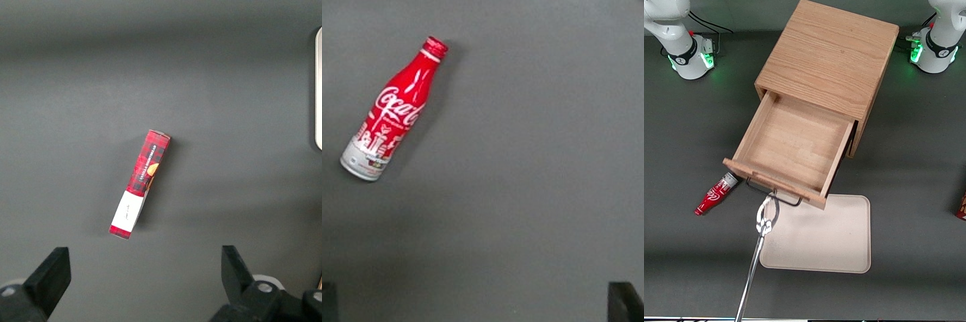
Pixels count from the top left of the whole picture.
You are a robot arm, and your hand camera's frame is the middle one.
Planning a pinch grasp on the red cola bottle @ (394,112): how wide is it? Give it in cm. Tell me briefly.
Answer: My estimate is 4.9cm.
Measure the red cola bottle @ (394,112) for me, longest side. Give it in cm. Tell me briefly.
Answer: 19.2cm end to end.
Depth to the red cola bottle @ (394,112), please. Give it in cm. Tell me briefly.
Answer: Estimated at 52.9cm.
